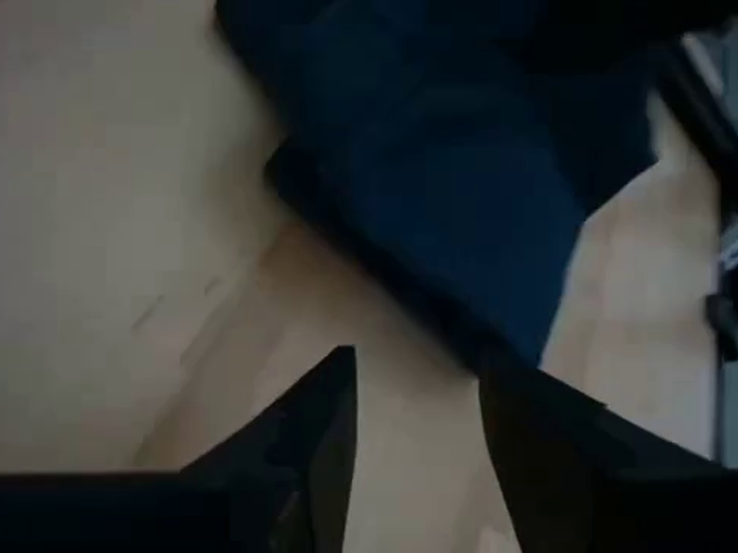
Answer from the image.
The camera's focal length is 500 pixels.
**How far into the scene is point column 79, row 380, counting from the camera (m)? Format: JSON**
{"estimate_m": 0.140}

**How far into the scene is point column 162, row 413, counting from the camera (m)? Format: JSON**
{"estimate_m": 0.150}

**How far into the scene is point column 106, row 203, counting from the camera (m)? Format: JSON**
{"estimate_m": 0.156}

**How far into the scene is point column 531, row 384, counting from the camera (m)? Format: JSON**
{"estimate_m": 0.083}

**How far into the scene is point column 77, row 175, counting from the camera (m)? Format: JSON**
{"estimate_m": 0.153}

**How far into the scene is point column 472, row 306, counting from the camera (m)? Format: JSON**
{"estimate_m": 0.193}

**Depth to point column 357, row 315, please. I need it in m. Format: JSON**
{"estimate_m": 0.201}

